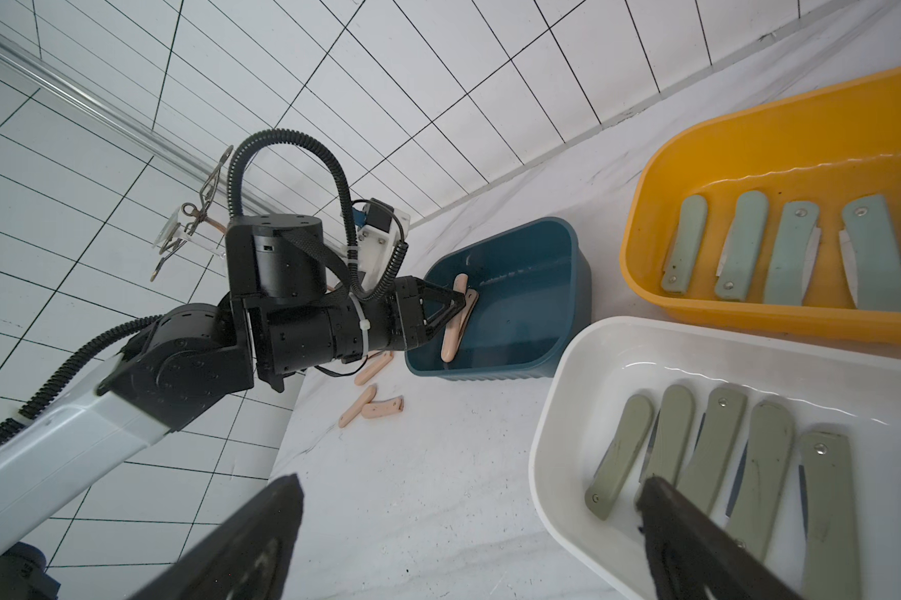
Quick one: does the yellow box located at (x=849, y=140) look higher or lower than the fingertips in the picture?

higher

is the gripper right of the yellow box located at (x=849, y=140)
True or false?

false

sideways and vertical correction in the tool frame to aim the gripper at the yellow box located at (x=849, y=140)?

28.2 cm to the right, 7.3 cm up

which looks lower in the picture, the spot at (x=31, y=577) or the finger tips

the spot at (x=31, y=577)

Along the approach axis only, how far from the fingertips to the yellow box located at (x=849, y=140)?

about 21.8 cm

